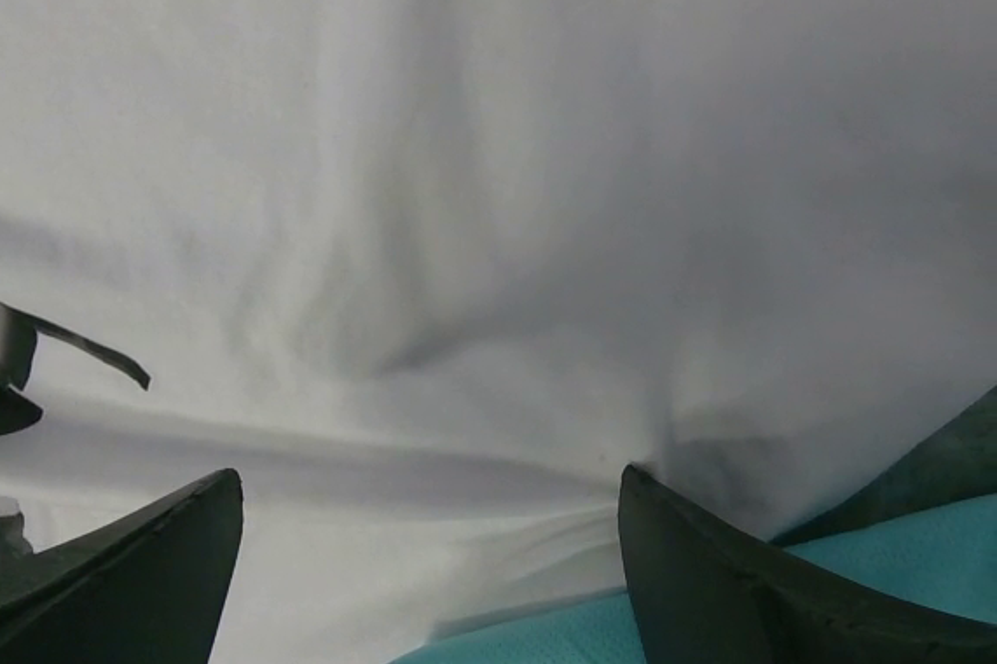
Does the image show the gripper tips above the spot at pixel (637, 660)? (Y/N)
Y
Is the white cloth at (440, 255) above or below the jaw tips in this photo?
above
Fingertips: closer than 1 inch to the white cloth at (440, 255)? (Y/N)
N
